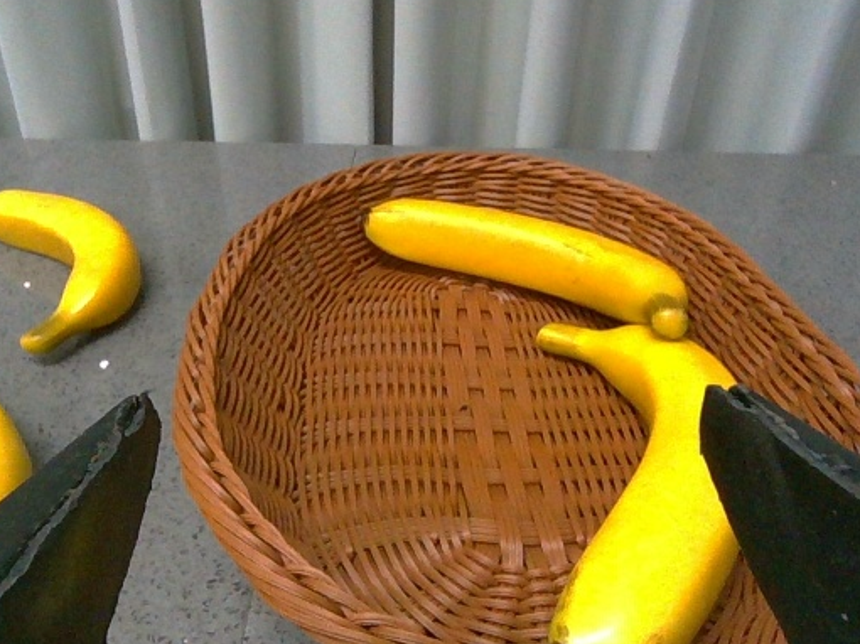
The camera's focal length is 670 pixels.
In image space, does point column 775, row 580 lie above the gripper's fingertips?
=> no
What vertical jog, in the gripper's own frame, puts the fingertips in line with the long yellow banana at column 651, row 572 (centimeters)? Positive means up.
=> -10.5
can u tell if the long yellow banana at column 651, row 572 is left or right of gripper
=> right
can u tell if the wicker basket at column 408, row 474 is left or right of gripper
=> right
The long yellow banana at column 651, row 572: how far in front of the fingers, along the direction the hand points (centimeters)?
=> 4.5
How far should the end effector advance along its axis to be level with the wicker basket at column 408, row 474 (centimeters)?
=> 11.9
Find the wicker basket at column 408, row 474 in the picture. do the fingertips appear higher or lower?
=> higher
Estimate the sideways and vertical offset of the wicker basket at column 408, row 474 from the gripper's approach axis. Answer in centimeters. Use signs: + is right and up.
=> [1.4, -14.7]
